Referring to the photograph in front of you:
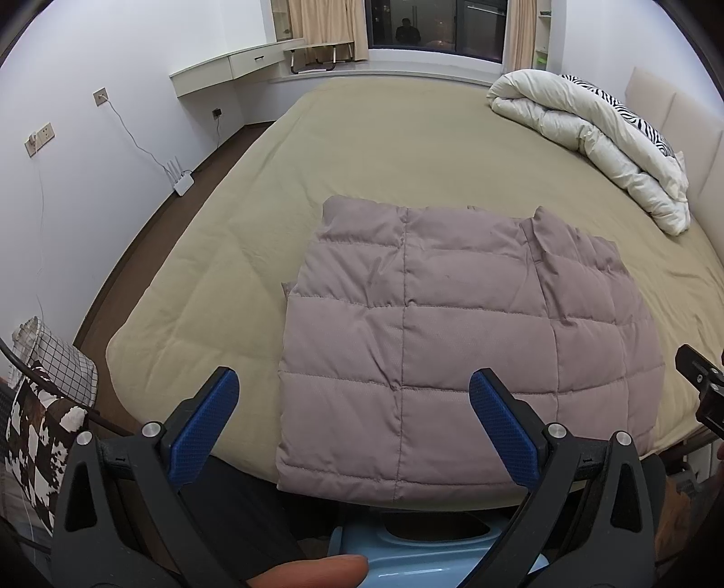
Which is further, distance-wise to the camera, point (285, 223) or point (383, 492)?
point (285, 223)

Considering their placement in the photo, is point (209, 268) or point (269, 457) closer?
point (269, 457)

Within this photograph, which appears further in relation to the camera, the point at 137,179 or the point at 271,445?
the point at 137,179

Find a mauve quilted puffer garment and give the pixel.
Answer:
(453, 335)

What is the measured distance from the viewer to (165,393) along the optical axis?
0.24 m

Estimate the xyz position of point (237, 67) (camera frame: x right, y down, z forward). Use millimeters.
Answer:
(-708, -1335, 1124)

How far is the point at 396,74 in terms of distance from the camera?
5.291ft

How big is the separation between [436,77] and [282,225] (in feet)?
6.88

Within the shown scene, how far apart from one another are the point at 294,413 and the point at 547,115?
1.07 meters

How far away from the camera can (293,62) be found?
163.7cm

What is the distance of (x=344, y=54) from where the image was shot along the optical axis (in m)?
1.97

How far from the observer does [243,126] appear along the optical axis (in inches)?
75.99

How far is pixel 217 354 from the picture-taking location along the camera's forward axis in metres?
0.27

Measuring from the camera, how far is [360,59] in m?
2.01

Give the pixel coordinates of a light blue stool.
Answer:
(430, 557)

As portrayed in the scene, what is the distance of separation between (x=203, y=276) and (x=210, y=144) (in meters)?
1.91

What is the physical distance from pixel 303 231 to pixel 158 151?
160.0 centimetres

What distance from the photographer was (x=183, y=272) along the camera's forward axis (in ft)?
1.05

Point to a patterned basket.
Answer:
(45, 407)

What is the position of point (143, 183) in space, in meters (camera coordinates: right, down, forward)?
(-1.225, -0.634, 1.157)

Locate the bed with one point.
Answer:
[385,149]
